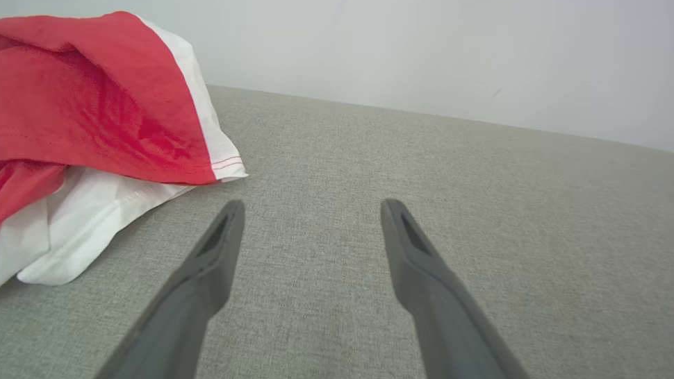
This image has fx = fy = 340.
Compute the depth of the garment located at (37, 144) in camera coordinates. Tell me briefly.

0.171 m.

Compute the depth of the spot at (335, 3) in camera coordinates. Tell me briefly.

0.523 m.

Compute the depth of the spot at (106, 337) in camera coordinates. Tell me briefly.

0.159 m.

